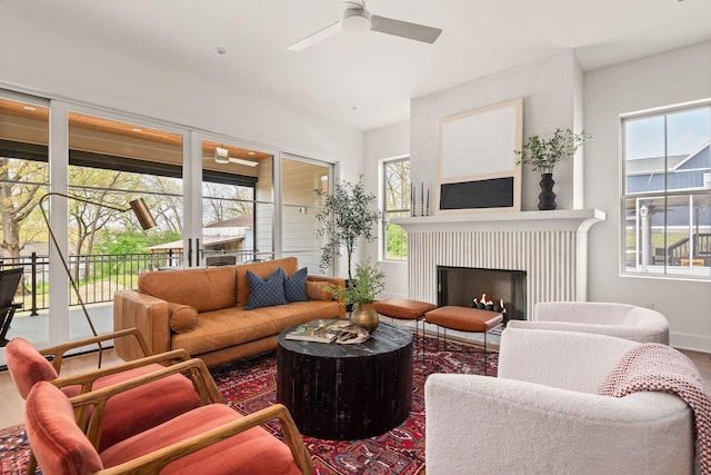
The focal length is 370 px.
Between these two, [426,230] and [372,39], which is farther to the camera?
[426,230]

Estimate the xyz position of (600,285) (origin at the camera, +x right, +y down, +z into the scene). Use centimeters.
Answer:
(271, 53, 409)

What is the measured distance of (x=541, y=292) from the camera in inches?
152

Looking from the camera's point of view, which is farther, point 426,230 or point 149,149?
point 426,230

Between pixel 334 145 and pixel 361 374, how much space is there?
4492 mm

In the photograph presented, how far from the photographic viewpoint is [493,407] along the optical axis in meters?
1.00

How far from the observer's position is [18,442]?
203cm

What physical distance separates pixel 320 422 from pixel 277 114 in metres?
4.18

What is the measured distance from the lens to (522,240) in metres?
3.96

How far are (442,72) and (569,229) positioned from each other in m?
2.20

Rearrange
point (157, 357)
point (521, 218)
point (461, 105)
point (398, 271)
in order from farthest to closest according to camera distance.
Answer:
point (398, 271) → point (461, 105) → point (521, 218) → point (157, 357)

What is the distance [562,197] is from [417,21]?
7.38 feet

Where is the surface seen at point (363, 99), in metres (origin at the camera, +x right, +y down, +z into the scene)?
(0.11, -1.87, 5.02)

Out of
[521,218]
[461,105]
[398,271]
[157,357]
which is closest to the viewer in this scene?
[157,357]

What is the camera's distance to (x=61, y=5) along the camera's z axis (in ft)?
9.83

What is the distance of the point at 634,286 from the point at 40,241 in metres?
5.82

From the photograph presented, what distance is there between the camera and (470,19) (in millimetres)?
3209

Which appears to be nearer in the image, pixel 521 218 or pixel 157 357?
pixel 157 357

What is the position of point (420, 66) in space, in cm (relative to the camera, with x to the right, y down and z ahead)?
(72, -188, 406)

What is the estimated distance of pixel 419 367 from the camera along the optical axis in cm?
318

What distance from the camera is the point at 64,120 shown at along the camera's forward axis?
3.38m

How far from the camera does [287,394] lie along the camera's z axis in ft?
7.06

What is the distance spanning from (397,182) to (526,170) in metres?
2.41
